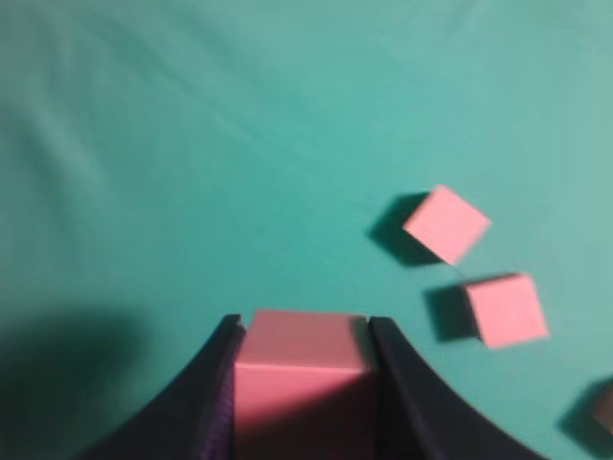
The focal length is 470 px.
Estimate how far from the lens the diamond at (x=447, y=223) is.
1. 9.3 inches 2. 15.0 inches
1. 9.3 inches
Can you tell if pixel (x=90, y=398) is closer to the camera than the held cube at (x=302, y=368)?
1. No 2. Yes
1. No
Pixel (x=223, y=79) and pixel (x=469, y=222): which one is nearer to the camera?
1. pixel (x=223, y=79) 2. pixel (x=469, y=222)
2. pixel (x=469, y=222)
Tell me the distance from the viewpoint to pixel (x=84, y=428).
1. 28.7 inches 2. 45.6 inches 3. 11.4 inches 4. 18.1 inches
3. 11.4 inches
